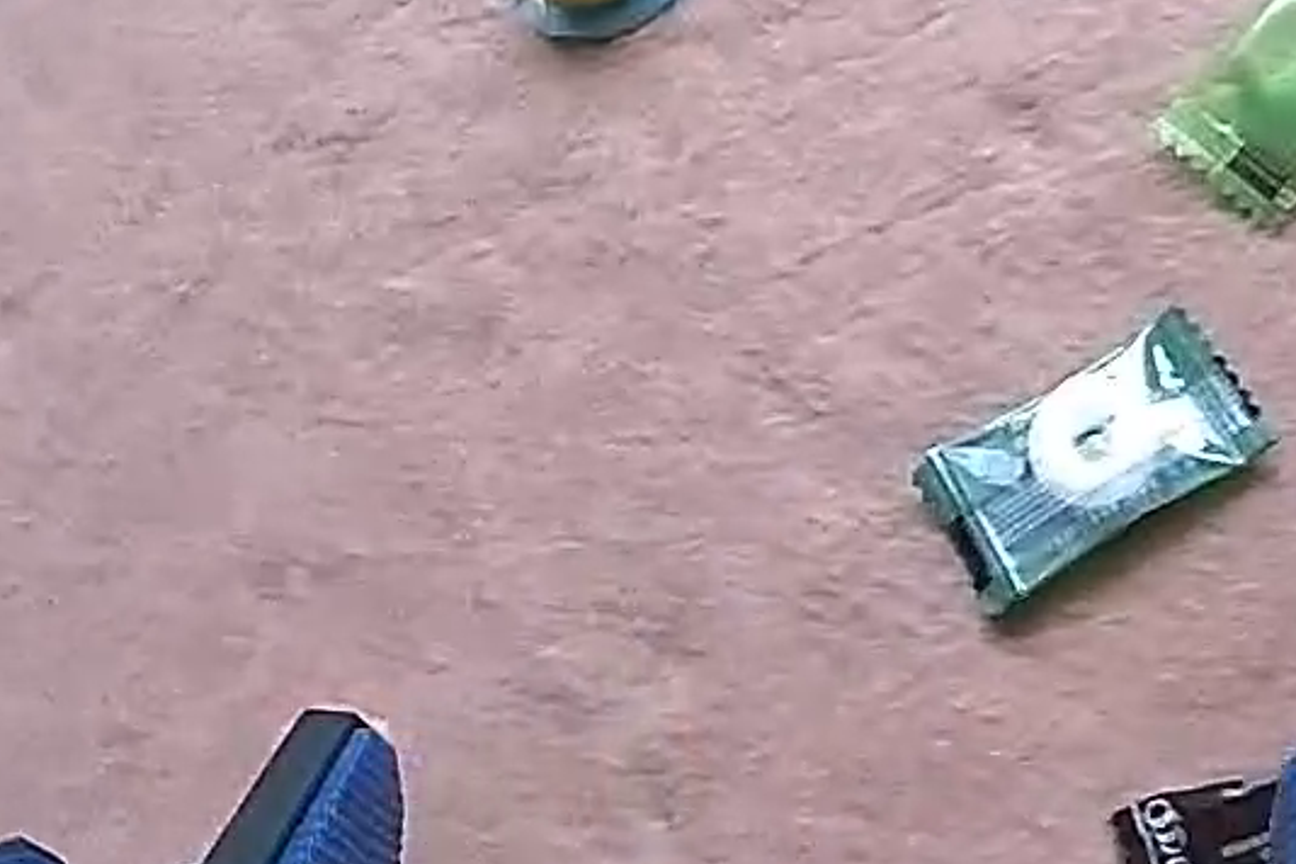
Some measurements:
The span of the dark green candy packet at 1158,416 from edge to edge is 2.3 cm.
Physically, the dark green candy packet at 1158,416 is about 4.6 cm in length.
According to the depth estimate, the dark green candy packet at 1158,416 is 20.7 cm from the camera.
